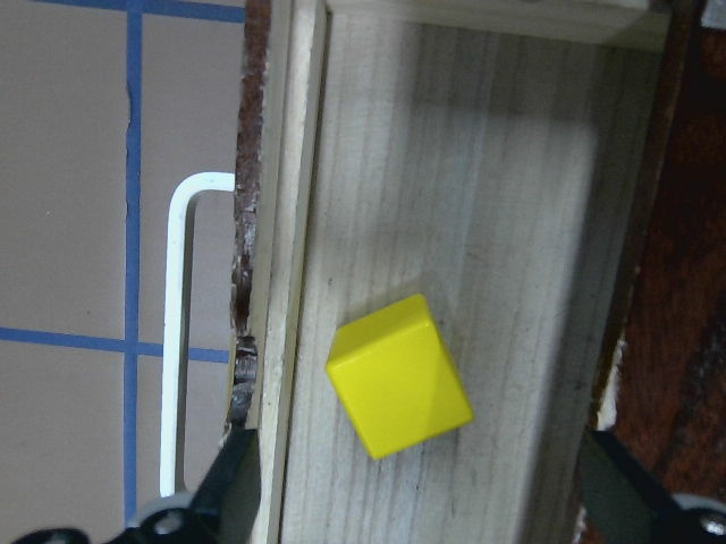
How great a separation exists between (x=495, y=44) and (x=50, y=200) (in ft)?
1.04

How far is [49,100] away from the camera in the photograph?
35.7cm

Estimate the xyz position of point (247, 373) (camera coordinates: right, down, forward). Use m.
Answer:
(-0.047, 0.039, 0.207)

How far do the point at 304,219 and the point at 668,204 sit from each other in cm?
14.3

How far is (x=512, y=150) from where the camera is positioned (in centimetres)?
24.1

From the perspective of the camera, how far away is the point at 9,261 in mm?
380

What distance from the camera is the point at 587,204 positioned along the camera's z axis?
246mm

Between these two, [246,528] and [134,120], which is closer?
[246,528]

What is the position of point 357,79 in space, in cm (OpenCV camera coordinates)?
(-0.4, -8.7, 23.6)

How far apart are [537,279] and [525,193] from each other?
42 millimetres

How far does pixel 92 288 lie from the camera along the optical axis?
1.262 ft

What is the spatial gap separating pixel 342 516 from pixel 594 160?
221 mm

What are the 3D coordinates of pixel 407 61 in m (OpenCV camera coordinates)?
(0.019, -0.095, 0.234)

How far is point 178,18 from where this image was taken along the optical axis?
0.35 metres

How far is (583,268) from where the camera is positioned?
25.2cm

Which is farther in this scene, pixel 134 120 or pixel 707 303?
pixel 134 120

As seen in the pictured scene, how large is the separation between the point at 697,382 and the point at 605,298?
3.24 inches

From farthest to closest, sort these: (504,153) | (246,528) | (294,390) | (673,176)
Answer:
(294,390), (504,153), (673,176), (246,528)

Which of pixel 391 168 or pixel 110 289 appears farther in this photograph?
pixel 110 289

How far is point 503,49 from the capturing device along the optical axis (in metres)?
0.23

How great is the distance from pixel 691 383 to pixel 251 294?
0.15m

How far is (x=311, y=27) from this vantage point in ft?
0.64

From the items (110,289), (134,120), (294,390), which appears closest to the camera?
(294,390)
